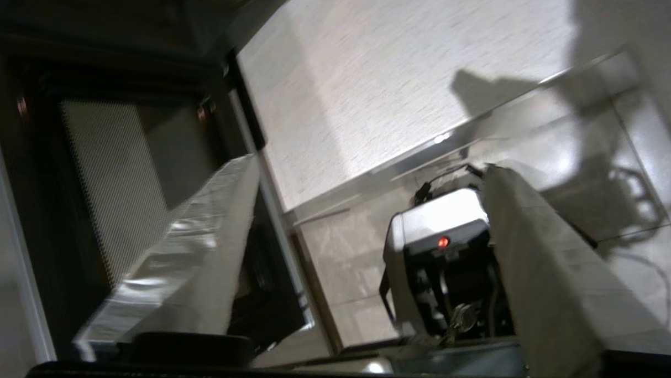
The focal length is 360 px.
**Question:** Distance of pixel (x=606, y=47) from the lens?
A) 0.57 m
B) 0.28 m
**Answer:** B

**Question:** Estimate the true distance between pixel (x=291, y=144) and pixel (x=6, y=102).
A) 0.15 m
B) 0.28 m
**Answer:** B

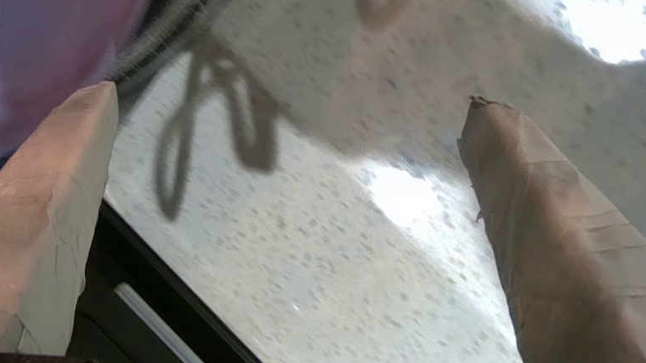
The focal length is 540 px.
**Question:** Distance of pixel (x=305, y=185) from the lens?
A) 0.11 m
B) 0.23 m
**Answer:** B

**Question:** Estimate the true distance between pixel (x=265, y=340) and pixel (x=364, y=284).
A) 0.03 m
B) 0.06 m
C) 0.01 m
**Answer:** B

